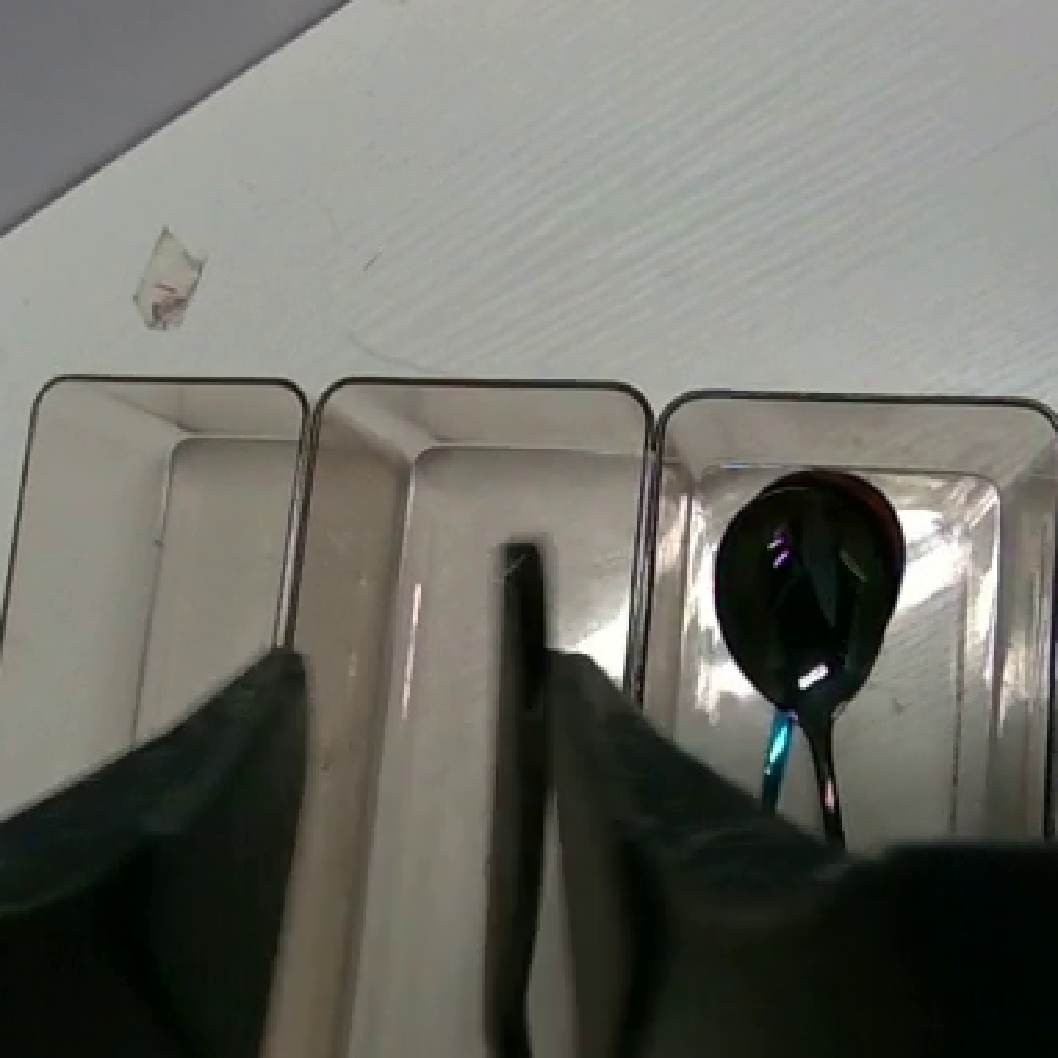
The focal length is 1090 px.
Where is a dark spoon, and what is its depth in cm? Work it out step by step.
Pixel: (810, 558)
Endpoints: (724, 633), (873, 666)
Span in the image = sqrt((873 - 724)^2 + (666 - 633)^2) = 153 px
Real span: about 3.4 cm
Depth = focal length * real span / span in the image = 1090 * 3.4 / 153 = 24.2 cm
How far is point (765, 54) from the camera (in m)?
0.293
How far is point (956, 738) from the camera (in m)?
0.254
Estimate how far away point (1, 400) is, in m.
0.354
